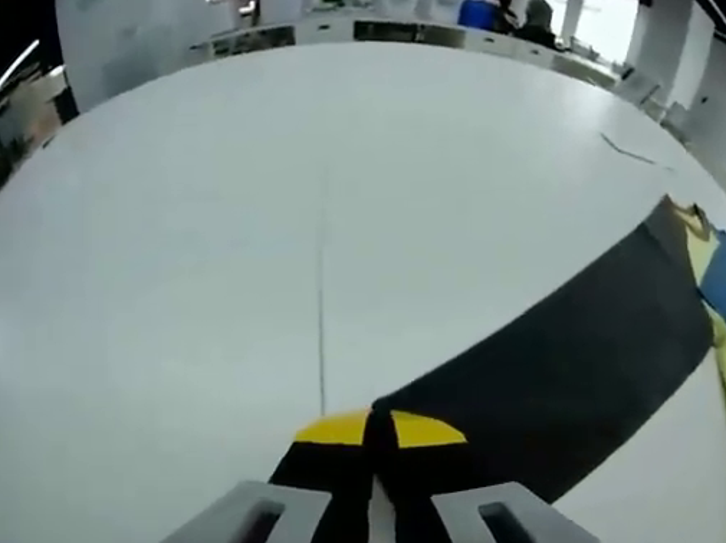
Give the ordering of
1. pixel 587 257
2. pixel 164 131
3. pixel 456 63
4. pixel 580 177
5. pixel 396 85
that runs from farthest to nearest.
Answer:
pixel 456 63, pixel 396 85, pixel 164 131, pixel 580 177, pixel 587 257

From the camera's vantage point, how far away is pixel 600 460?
0.094 metres

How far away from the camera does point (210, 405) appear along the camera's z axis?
0.397 ft

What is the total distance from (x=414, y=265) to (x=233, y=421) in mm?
128

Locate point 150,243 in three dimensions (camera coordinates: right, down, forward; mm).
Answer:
(-161, -23, 188)

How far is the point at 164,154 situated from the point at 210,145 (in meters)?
0.066

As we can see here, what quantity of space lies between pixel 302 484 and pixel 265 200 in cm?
19.2

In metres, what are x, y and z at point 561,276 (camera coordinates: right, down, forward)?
(0.129, 0.002, 0.169)

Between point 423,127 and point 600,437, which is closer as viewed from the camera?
point 600,437

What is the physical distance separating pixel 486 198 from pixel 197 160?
0.888 ft

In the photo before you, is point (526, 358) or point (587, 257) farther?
point (587, 257)

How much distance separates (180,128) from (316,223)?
0.301 m

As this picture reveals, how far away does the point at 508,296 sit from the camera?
16.0cm

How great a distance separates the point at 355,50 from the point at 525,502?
783 millimetres

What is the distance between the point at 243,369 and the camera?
0.133 metres

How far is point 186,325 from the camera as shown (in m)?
0.147

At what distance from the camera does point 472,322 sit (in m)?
0.150

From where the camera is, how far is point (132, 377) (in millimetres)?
126

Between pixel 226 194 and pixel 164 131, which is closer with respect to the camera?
pixel 226 194

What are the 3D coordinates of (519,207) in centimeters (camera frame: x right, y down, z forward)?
(12.1, -5.1, 21.1)

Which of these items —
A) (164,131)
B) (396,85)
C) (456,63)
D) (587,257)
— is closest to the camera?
(587,257)

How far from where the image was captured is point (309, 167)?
9.38 inches

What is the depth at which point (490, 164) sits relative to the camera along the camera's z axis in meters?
0.249
